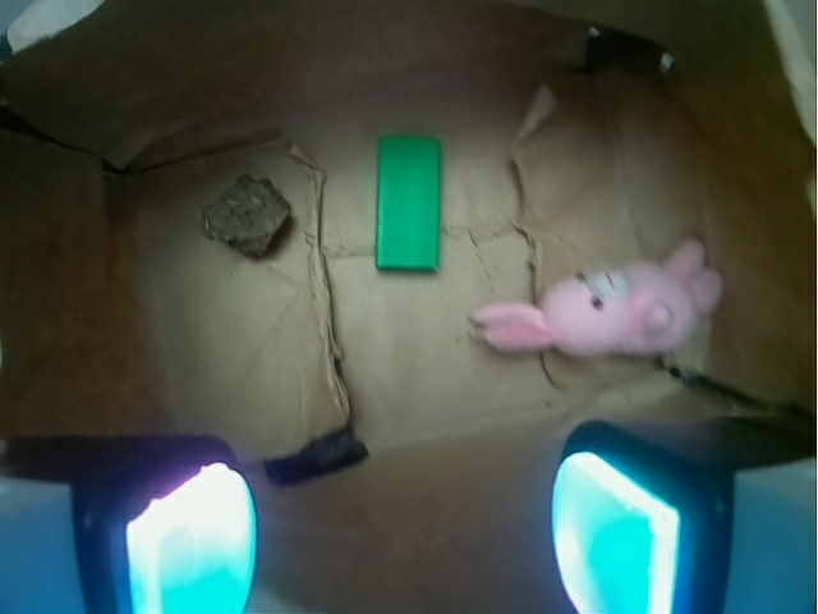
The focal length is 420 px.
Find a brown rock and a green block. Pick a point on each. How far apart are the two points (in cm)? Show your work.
Brown rock: at (246, 215), depth: about 19.5 cm
Green block: at (407, 204), depth: about 19.9 cm
Difference across the image: about 7.5 cm
Depth difference = 19.9 - 19.5 = 0.4 cm
Total distance = sqrt(difference across the image^2 + depth difference^2) = sqrt(7.5^2 + 0.4^2) = 7.5 cm
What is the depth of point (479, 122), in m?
0.203
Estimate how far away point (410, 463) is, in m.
0.204
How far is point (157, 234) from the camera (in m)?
0.207
